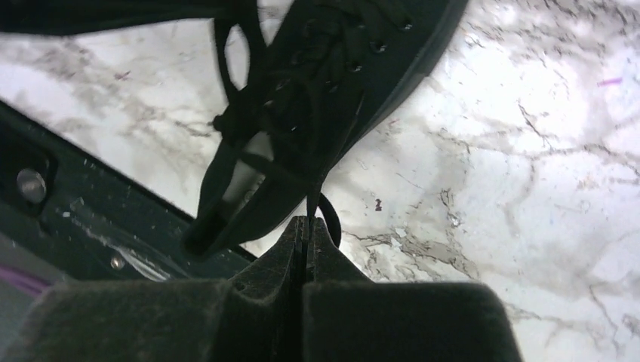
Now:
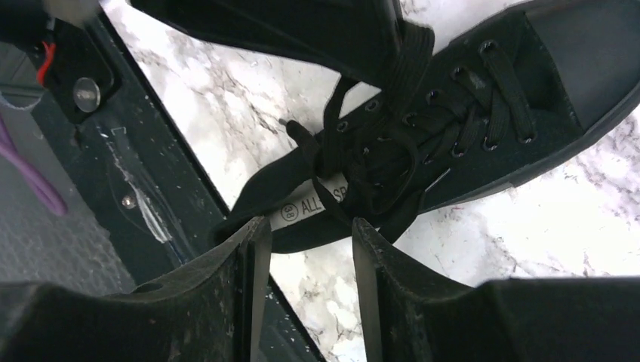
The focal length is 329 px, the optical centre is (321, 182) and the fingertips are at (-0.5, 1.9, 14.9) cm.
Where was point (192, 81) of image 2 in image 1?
[116, 127]
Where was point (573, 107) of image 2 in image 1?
out of view
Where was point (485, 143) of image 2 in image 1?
[374, 47]
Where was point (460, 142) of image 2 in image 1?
[348, 56]
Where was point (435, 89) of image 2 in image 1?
[308, 20]
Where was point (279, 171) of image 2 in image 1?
[218, 165]
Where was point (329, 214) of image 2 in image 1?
[271, 180]
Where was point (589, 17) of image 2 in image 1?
out of view
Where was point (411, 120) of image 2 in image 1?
[300, 58]
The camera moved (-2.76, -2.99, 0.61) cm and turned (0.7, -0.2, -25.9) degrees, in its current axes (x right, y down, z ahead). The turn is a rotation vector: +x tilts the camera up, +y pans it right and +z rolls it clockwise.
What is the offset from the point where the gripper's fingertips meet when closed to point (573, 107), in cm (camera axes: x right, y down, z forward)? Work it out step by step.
In image 1: out of view, so can't triangulate
Estimated depth ≈ 15.1 cm
Right of the camera ≈ 11.8 cm
Down from the camera ≈ -3.5 cm
From the fingertips = (right, down, depth) - fingertips = (11.8, -3.5, 15.1) - (-0.5, 1.9, 14.9) = (12.3, -5.4, 0.2) cm
Would closing now pinch that exact spot? no
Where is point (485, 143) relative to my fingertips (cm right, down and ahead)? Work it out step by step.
In image 1: (374, 47)
Lens distortion: small
With the camera's turn undone = (374, 47) rotated by (-0.7, 0.2, 25.9) degrees = (427, 88)
Parallax in x = 427 - 485 = -58 px
Pixels from centre = 427 - 321 = 106 px
Depth = (focal length * move right - pixels from centre * move ahead) / parallax = (329 * (-2.76) - 106 * 0.61) / (-58) = (-908.04 - 64.66) / (-58) = -972.7 / (-58) = 16.8 cm
Right of the camera = (x - centre x) * depth / focal length = (485 - 321) * 16.8 / 329 = 8.4 cm
Down from the camera = (y - centre y) * depth / focal length = (143 - 182) * 16.8 / 329 = -2.0 cm
From the fingertips = (right, down, depth) - fingertips = (8.4, -2.0, 16.8) - (-0.5, 1.9, 14.9) = (8.9, -3.9, 1.9) cm
Would closing now pinch that exact spot? no
